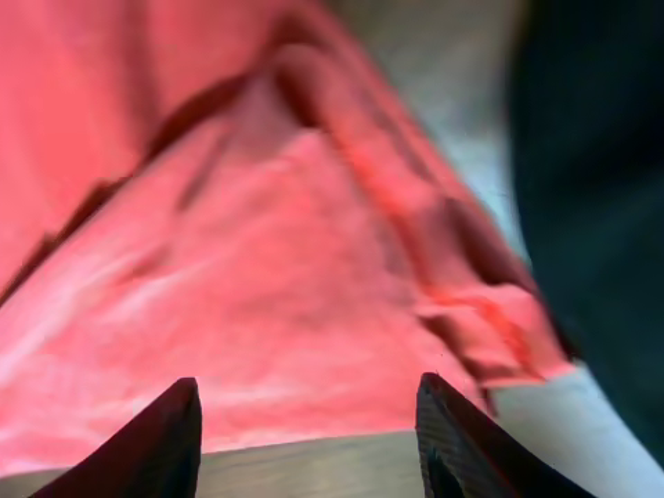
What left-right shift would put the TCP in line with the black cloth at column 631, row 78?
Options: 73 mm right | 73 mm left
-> 73 mm right
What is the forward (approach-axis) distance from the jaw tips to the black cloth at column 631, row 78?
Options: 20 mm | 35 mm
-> 35 mm
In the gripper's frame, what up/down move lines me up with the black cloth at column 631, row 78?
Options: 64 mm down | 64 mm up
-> 64 mm up
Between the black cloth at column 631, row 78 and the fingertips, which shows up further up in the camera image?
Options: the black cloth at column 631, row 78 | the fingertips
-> the black cloth at column 631, row 78
